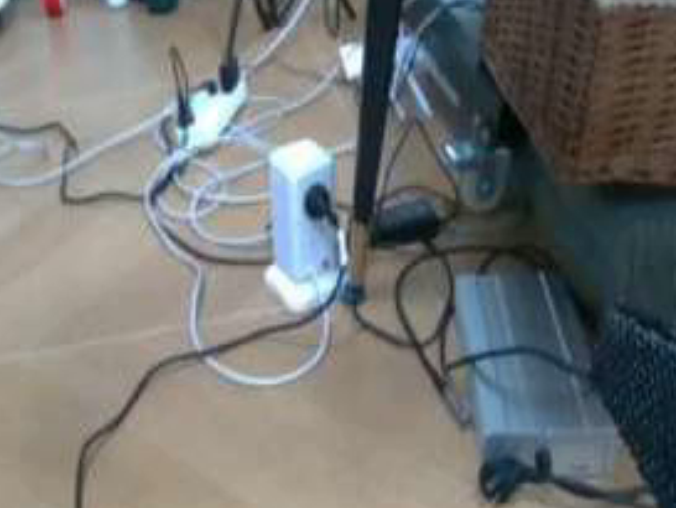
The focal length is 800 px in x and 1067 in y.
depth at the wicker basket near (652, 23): 97.5 centimetres.
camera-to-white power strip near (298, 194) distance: 109.1 centimetres.
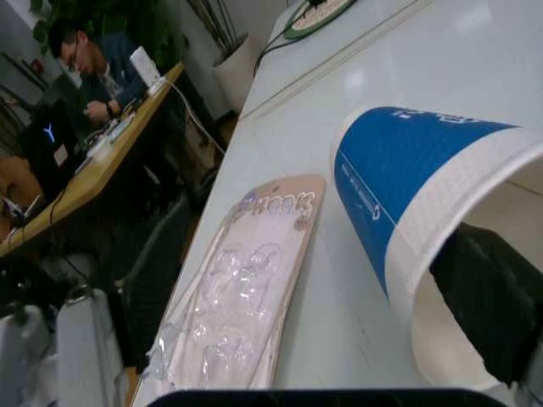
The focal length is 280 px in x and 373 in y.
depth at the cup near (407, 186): 10.8 centimetres.
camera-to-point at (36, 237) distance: 120.8 centimetres.
